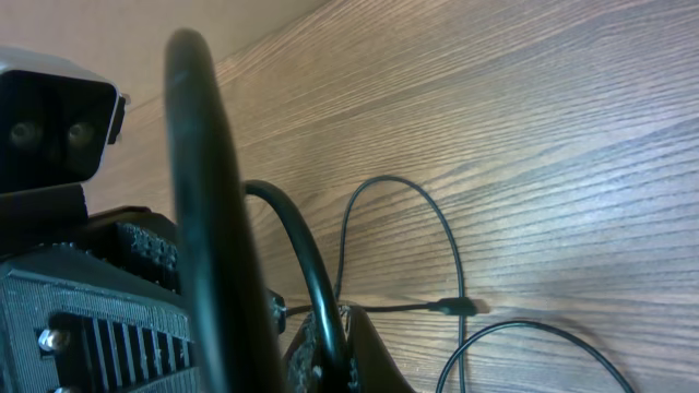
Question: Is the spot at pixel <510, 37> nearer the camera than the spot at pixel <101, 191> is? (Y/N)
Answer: Y

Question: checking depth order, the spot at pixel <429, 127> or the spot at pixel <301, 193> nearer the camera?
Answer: spot at pixel <429, 127>

